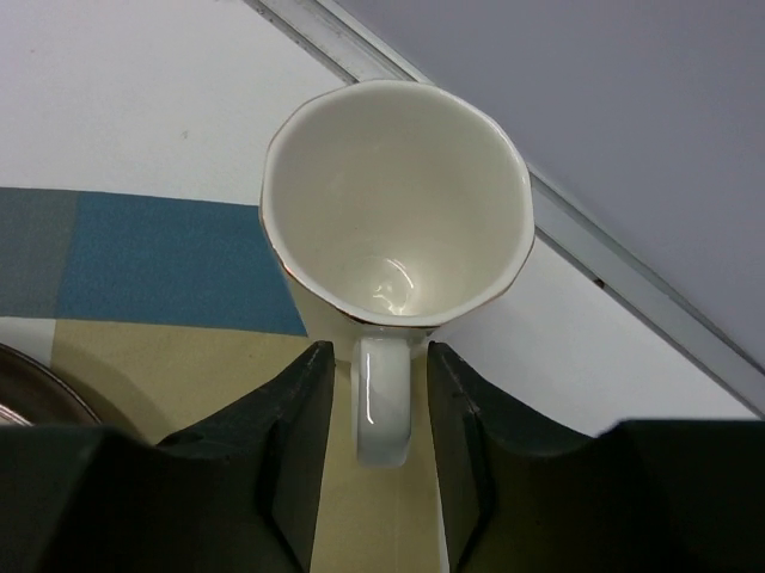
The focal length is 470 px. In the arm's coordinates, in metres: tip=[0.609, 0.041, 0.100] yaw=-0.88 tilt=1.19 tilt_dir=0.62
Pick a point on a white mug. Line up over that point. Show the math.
White mug: pixel (395, 191)
Going straight down, the gripper lands at: (378, 350)
Gap right in the picture ≈ 0.008 m
Gap up in the picture ≈ 0.061 m
Picture right, in the arm's axes = (cos(yaw), sin(yaw)) = (cos(-0.88), sin(-0.88)) = (0.637, -0.771)
Picture up, in the arm's axes = (-sin(yaw), cos(yaw)) = (0.771, 0.637)
Move = gap right · picture right + gap up · picture up = 0.008 · (0.637, -0.771) + 0.061 · (0.771, 0.637) = (0.052, 0.033) m
Goal = tip + move = (0.609, 0.041) + (0.052, 0.033) = (0.661, 0.074) m
Distance to move = √(0.052² + 0.033²) = 0.062 m
Already lined up (within 0.02 m)? 0.062 ≥ 0.02, so no
